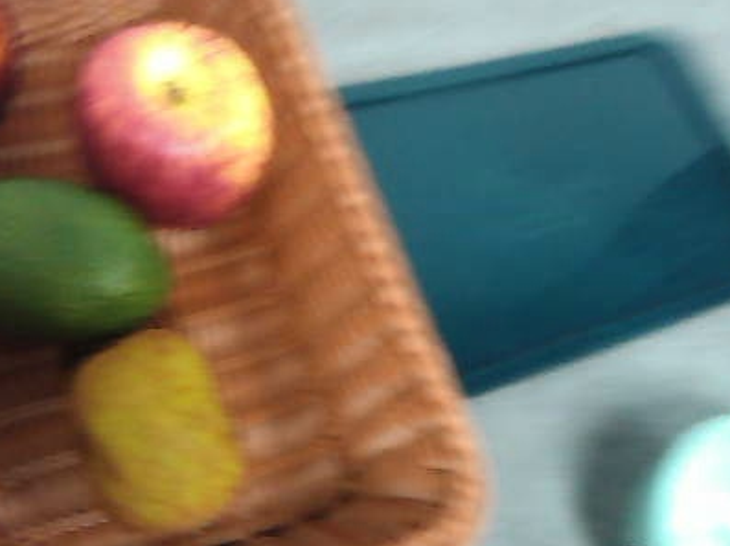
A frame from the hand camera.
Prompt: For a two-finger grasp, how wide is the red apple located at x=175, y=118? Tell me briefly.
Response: Maybe 7.0 centimeters.

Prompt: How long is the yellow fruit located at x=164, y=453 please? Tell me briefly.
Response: 7.0 centimeters.

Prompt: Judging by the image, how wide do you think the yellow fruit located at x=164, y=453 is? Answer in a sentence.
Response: I'd say 4.7 centimeters.

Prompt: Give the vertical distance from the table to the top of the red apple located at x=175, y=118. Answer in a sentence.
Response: It reaches 7.9 centimeters.

